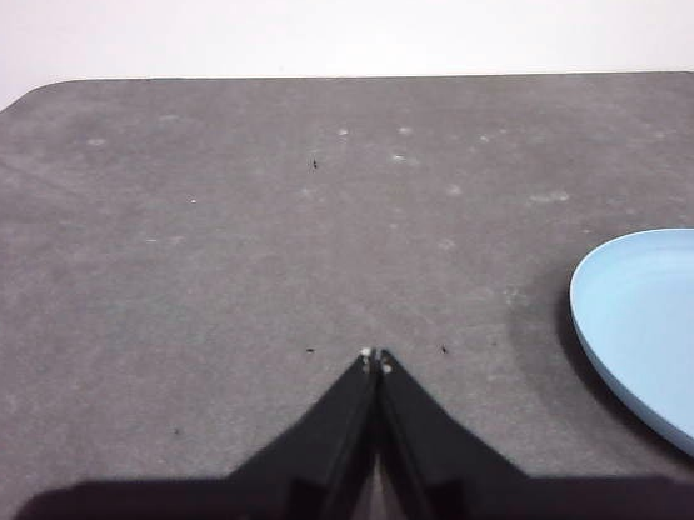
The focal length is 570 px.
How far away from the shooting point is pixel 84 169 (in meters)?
0.507

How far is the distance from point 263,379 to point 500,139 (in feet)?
1.256

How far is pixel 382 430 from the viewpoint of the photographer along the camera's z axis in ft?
0.358

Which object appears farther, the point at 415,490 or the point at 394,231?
the point at 394,231

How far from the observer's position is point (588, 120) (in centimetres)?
60.4

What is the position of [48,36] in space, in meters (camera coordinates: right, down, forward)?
(-0.364, -0.273, 0.713)

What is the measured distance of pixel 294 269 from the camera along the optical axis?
374 millimetres

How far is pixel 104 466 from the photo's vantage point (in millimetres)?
251

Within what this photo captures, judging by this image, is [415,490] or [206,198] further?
[206,198]

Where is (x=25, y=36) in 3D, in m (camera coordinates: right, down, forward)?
(-0.390, -0.272, 0.712)

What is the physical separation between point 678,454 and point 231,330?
0.229 m

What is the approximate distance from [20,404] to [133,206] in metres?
0.199

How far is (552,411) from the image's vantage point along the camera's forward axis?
270 mm

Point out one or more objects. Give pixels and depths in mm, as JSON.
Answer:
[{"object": "plate", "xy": [679, 335], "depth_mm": 306}]

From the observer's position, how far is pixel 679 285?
341mm

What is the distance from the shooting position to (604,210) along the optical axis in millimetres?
439

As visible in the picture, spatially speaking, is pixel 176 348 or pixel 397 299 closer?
pixel 176 348

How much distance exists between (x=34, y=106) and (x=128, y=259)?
374mm
